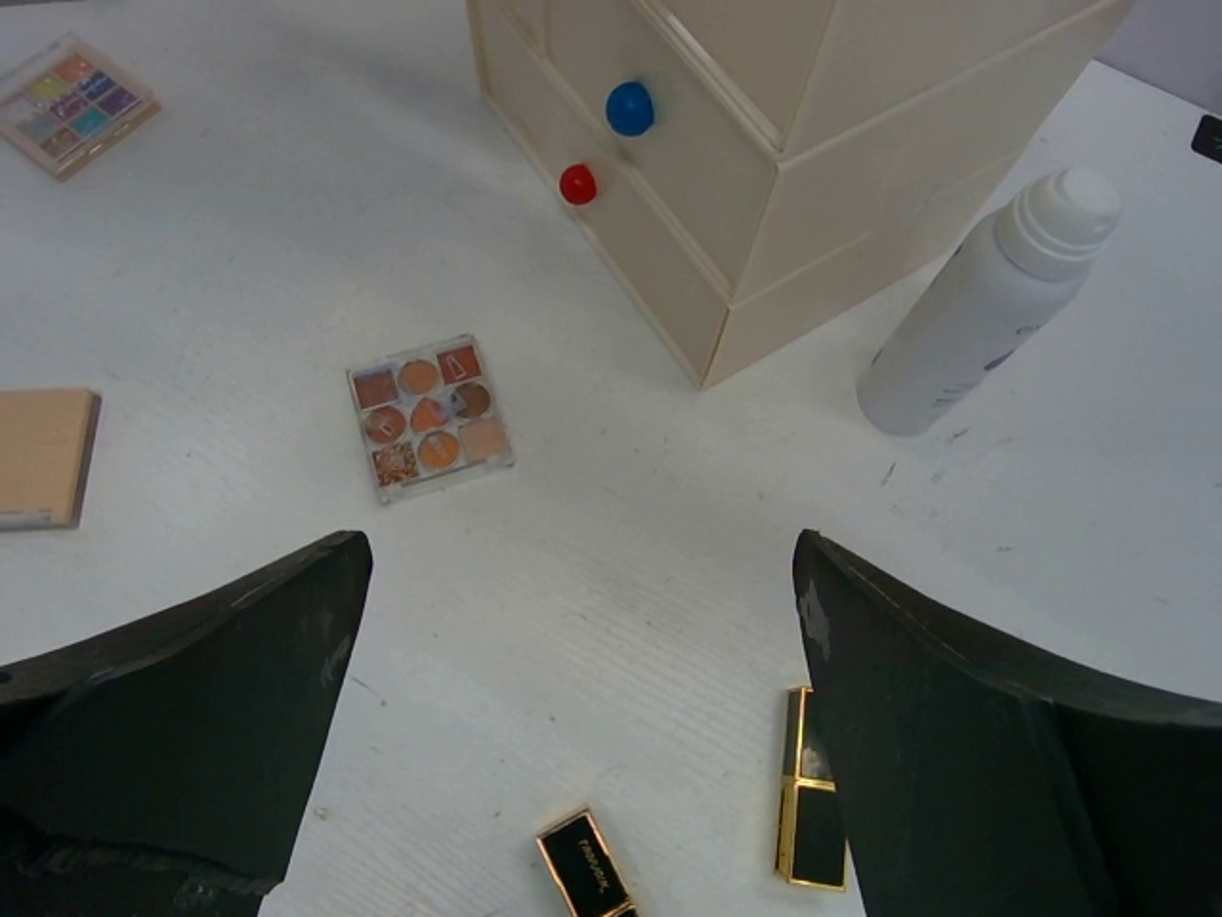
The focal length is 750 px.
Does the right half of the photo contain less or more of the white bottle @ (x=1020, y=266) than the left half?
more
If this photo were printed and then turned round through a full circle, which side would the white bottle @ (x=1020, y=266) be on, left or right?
right
